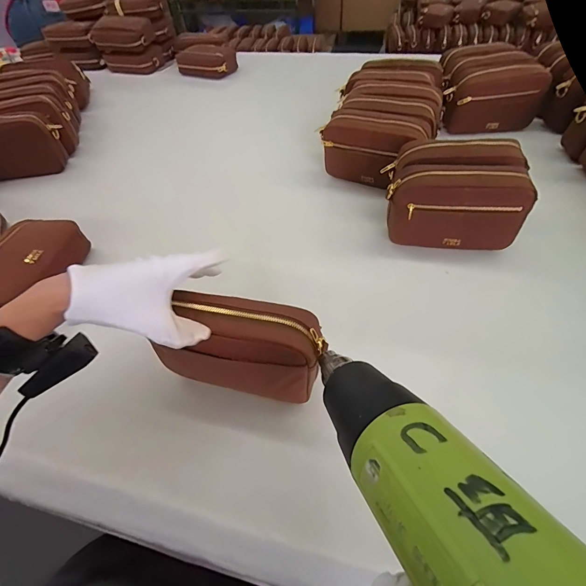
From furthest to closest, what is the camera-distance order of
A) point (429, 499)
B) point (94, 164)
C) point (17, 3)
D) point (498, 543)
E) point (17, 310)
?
1. point (17, 3)
2. point (94, 164)
3. point (17, 310)
4. point (429, 499)
5. point (498, 543)

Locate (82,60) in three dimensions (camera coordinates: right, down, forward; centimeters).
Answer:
(-73.1, -80.7, 117.5)

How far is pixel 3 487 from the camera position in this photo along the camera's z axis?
14.60 inches

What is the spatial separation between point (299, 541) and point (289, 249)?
430 millimetres

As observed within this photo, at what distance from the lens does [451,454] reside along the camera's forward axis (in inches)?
6.75

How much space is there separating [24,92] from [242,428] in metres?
0.91

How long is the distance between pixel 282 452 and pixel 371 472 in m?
0.23

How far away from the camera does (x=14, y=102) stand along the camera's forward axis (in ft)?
2.44

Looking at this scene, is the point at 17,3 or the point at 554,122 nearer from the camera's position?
the point at 554,122

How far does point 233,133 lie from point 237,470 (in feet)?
2.63

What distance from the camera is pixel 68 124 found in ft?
2.59

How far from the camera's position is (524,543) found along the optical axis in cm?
12.9

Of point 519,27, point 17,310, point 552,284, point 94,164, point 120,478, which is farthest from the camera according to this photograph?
point 519,27

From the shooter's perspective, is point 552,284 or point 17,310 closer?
point 17,310

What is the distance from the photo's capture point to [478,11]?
4.666 feet

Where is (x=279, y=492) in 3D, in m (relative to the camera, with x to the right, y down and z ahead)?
(-0.015, 0.220, 0.373)

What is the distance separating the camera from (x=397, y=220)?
0.52 meters

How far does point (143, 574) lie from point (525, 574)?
467 millimetres

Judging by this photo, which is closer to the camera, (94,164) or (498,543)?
(498,543)

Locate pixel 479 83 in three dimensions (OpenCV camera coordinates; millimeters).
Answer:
(373, -419, 676)

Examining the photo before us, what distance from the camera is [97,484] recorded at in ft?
1.25

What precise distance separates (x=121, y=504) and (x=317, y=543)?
8.51 inches

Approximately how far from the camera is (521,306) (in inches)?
19.24
